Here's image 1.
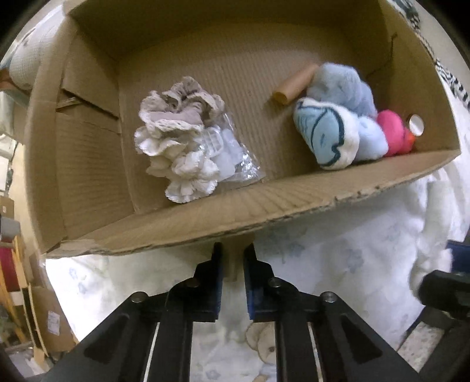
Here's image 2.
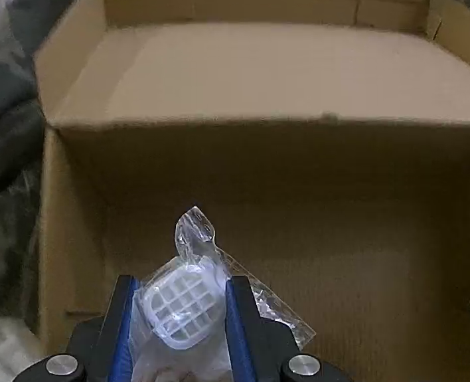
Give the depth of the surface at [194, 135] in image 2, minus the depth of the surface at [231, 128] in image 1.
4.6 centimetres

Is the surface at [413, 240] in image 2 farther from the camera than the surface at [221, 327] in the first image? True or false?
true

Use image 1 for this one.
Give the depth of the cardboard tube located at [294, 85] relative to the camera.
about 11.8 centimetres

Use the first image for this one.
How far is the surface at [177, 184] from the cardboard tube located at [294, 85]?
about 12.0 centimetres

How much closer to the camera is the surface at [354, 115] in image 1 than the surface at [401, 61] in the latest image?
16.1 centimetres

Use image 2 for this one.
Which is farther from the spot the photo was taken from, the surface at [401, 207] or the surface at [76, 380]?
the surface at [401, 207]

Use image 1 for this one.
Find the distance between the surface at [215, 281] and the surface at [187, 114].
about 9.7 centimetres

